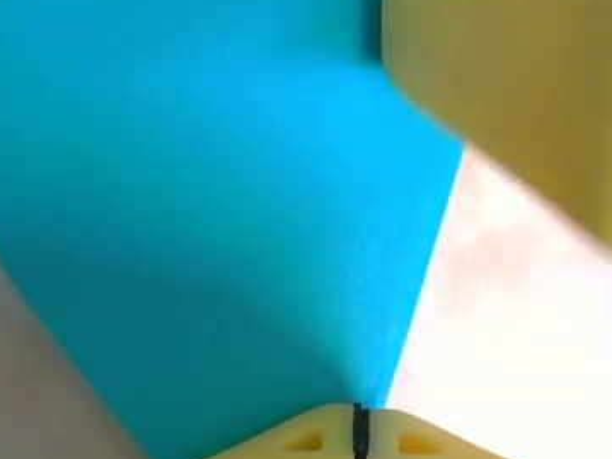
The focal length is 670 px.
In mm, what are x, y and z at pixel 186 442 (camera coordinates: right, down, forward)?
(-14, 26, 84)

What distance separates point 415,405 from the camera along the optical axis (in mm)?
103

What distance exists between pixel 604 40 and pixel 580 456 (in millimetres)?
103

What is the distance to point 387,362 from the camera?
97 mm

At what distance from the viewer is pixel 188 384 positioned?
0.082 metres

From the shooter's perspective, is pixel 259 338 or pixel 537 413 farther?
pixel 537 413

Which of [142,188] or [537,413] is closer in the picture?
[142,188]

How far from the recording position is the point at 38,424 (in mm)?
74

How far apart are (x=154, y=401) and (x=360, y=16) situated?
0.051m

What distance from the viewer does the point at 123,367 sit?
0.077 meters

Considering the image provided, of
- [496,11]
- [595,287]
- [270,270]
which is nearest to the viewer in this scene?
[496,11]

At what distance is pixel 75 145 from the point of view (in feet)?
0.223

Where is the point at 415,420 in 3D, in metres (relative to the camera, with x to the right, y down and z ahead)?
(0.014, 0.025, 0.087)

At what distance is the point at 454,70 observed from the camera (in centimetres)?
7.0

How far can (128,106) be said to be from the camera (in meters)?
0.069

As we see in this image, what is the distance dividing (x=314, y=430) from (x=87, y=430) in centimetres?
2.7

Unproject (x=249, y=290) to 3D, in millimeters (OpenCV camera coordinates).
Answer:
(-7, 7, 82)

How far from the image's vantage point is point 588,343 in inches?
4.82

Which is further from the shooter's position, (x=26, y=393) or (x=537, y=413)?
(x=537, y=413)

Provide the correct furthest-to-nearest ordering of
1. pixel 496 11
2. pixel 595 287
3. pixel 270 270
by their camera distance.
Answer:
pixel 595 287, pixel 270 270, pixel 496 11

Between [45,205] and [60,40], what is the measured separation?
0.053ft

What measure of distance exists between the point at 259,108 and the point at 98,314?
1.12 inches

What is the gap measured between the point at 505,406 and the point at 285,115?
0.222 feet
